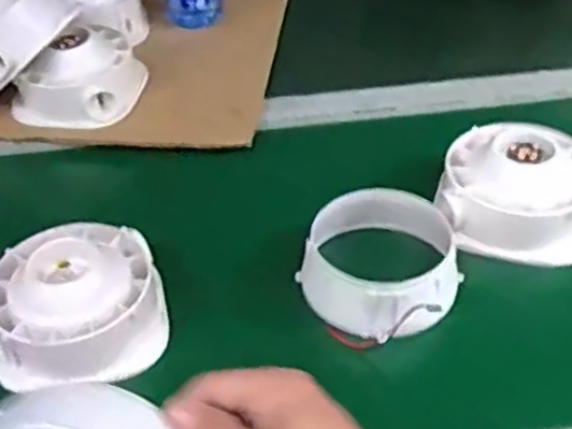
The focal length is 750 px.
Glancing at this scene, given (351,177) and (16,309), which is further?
(351,177)

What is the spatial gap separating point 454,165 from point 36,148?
0.46 m

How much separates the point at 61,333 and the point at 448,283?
0.976 feet

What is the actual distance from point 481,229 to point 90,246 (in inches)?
12.89

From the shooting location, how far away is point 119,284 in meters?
0.58

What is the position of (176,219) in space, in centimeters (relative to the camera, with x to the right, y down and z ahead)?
(-11.4, 0.6, 78.2)

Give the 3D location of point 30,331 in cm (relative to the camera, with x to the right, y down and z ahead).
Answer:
(-19.1, 8.8, 55.4)

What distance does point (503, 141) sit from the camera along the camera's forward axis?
66.0cm

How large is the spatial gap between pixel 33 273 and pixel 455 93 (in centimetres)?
50.7

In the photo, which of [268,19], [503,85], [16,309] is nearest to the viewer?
[16,309]

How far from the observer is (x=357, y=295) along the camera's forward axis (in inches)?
22.89

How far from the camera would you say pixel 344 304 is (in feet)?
1.93

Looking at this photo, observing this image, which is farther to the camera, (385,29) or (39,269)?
(385,29)

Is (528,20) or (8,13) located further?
(528,20)

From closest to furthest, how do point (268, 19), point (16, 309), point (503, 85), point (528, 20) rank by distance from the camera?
point (16, 309)
point (503, 85)
point (268, 19)
point (528, 20)

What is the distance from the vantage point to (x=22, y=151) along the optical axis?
0.83 meters

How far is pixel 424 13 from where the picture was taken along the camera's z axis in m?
1.10

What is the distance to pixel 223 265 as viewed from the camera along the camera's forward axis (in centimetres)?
75.7

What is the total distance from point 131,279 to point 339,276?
163 millimetres

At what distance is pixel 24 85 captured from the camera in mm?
791

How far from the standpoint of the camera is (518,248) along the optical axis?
64.2 centimetres

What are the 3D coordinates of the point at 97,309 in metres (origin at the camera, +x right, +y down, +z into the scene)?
(-0.142, 0.071, 0.561)

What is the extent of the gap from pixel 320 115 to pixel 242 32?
19.5 centimetres
